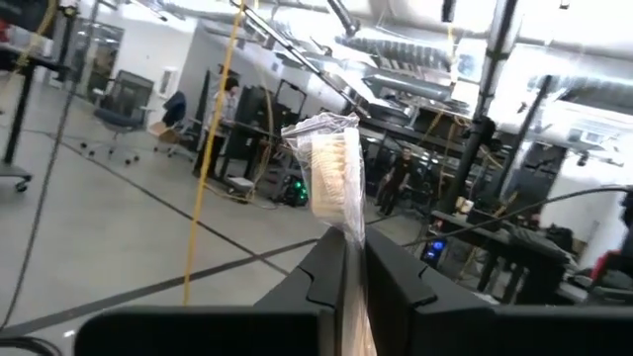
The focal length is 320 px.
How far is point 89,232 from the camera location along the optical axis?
2104mm

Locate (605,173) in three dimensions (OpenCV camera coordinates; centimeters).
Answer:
(362.7, -9.7, 400.8)

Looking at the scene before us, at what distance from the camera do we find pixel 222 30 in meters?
4.996

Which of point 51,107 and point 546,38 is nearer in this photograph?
point 546,38

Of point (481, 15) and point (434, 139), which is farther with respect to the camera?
point (434, 139)

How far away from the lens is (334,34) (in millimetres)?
4521

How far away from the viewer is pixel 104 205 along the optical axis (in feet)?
8.456

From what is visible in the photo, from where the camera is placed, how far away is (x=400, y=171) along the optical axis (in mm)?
4881

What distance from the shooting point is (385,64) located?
4.803 meters

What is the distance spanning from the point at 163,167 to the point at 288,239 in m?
2.205

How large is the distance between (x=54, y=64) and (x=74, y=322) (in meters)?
1.712

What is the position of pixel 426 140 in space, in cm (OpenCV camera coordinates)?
(164.7, -61.6, 489.7)

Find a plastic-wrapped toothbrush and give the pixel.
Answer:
(334, 183)

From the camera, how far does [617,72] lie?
312.7cm

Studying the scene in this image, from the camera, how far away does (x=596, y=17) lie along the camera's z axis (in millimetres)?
2799

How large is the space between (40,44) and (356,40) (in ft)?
11.109

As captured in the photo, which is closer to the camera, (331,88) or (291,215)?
(291,215)

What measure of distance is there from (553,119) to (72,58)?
5105 mm
